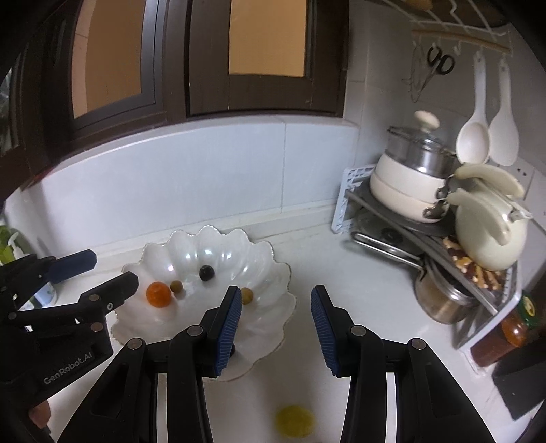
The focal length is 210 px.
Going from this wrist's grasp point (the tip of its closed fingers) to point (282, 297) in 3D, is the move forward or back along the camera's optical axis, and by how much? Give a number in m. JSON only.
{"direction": "forward", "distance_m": 0.162}

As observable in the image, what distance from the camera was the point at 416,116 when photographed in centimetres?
26.8

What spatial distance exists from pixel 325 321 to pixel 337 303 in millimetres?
281

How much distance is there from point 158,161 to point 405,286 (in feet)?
1.74

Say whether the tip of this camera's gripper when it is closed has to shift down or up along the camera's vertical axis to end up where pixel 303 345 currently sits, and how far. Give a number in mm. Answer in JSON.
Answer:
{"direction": "down", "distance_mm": 130}

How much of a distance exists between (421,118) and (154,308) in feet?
1.85

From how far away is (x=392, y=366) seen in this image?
6.2 centimetres

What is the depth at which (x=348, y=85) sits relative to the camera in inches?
15.32

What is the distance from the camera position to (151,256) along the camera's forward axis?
33.3cm

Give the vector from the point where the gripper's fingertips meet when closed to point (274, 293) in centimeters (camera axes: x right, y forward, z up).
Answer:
(-0.4, 18.0, -5.3)

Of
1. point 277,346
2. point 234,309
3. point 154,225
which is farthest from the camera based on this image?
point 154,225

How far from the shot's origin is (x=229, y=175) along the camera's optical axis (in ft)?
1.23

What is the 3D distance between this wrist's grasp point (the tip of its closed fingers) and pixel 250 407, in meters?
0.20

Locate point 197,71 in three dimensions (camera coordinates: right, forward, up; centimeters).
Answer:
(-14.6, 28.2, 30.1)

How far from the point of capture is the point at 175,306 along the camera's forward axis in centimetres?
31.1

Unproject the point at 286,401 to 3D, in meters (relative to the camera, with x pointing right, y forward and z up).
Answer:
(0.014, 0.210, -0.220)

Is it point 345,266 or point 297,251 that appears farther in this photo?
point 297,251

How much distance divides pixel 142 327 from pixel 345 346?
1.046 feet

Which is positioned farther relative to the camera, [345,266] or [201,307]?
[345,266]

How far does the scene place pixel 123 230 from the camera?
0.35m

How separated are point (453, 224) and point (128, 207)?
2.052ft

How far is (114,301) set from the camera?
0.10 m

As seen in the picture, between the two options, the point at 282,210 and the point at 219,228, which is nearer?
the point at 219,228

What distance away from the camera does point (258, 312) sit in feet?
1.02

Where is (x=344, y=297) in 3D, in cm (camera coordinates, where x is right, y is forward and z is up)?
(12.3, 35.2, -11.4)

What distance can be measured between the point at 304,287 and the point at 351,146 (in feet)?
1.09

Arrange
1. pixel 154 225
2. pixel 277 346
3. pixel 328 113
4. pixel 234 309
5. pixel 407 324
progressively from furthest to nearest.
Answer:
1. pixel 328 113
2. pixel 154 225
3. pixel 407 324
4. pixel 277 346
5. pixel 234 309
